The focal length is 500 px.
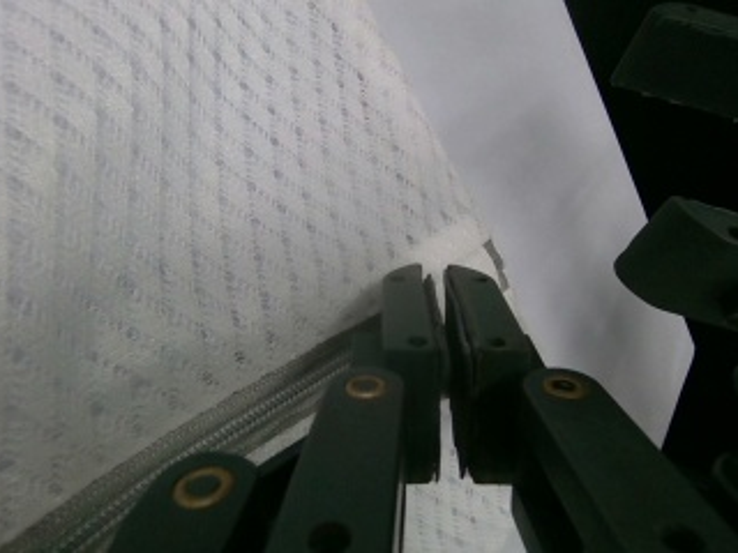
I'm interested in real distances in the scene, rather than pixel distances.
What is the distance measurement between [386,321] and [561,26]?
214mm

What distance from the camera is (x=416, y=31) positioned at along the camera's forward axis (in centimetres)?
15.5

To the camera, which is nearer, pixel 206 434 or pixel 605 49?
pixel 206 434

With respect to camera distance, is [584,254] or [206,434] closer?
[206,434]

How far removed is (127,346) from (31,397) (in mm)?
13

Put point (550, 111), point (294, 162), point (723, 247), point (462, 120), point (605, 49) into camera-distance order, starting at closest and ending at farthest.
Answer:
1. point (723, 247)
2. point (294, 162)
3. point (462, 120)
4. point (550, 111)
5. point (605, 49)

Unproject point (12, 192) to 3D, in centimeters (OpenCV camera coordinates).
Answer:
(-5.5, -1.3, 7.9)

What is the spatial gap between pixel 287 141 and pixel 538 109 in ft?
0.430

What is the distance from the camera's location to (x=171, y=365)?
0.251 feet

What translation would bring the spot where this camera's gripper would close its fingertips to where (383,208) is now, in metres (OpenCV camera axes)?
(-0.010, -0.019, 0.015)

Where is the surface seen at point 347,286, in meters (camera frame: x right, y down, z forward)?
(-0.004, 0.002, 0.102)

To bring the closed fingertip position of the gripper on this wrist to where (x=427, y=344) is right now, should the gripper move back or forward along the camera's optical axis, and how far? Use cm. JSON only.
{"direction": "back", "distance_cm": 3.3}

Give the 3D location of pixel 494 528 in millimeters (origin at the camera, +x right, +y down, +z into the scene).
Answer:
(34, 68, 133)

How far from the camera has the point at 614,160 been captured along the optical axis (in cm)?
25.3

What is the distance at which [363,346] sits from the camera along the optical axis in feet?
0.282

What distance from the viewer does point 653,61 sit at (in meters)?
0.144

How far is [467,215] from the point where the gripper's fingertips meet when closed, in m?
0.048

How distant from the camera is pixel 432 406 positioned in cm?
7.7

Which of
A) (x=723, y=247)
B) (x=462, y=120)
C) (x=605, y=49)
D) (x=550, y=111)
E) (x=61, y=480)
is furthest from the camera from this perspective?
(x=605, y=49)

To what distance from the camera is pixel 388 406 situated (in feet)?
0.216

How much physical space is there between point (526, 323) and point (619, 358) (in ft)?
0.254

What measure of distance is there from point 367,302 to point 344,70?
6.4 cm

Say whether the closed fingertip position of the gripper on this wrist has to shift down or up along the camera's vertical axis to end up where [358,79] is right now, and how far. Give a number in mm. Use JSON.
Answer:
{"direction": "up", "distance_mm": 54}

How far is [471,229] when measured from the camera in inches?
5.94

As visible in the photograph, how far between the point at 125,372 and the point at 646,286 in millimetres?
95

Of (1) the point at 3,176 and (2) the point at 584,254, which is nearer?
(1) the point at 3,176

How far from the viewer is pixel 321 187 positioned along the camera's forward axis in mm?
119
